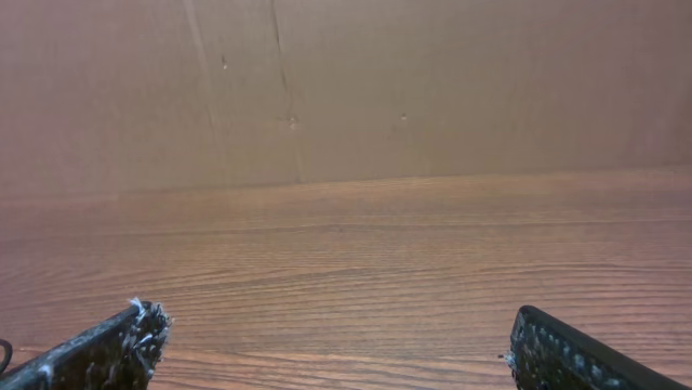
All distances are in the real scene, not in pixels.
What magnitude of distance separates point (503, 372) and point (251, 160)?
520mm

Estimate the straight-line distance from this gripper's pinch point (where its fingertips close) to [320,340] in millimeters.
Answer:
248

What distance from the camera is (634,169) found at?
558 mm

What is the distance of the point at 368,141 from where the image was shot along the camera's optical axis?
61.0 cm

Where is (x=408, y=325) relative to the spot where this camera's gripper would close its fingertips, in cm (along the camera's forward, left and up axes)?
(23.1, -6.1, -8.8)

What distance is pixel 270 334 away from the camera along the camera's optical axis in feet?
1.095

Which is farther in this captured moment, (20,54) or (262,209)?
(20,54)

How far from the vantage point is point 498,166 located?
0.601m

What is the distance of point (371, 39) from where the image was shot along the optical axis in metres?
0.544

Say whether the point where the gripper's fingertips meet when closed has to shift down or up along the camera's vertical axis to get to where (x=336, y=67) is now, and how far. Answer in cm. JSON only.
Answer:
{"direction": "up", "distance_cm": 23.7}

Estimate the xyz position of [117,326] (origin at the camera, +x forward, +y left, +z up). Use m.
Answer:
(0.077, 0.050, -0.029)

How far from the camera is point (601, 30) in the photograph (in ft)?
1.645

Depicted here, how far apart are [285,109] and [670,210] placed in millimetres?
567

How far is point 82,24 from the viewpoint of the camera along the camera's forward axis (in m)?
0.584

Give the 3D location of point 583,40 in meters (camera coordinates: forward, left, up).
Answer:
(0.509, -0.352, 0.223)

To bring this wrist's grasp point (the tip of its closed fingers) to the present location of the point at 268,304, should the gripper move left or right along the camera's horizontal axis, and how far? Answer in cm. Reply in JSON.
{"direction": "left", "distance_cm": 7.8}

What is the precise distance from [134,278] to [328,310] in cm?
26.2

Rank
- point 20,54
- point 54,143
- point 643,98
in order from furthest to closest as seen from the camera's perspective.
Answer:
point 54,143, point 20,54, point 643,98

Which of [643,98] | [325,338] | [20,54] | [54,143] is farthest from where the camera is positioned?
[54,143]

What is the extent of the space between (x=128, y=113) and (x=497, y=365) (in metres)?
0.694

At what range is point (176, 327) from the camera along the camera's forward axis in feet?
1.164

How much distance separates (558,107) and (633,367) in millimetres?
592

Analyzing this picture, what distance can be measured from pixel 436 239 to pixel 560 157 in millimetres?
306

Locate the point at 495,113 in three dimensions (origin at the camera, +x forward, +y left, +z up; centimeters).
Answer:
(56.7, -24.8, 12.9)

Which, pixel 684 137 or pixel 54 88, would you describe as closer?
pixel 684 137

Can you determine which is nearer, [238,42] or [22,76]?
[238,42]

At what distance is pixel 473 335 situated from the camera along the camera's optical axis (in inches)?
12.12
